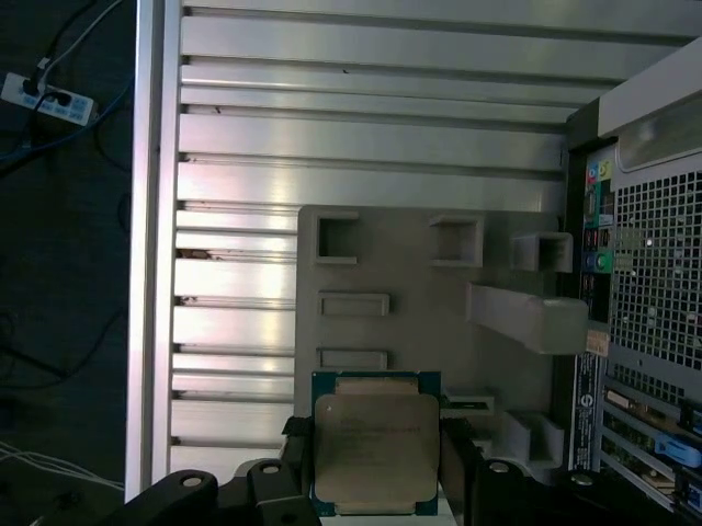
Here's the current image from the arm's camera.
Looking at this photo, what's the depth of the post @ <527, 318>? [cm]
about 23.1cm
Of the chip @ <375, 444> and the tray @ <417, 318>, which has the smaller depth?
the chip
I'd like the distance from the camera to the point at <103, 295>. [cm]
about 113.2cm
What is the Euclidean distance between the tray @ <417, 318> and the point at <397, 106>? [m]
about 0.174m
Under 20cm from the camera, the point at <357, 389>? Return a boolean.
true
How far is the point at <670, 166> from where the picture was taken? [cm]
about 25.6cm
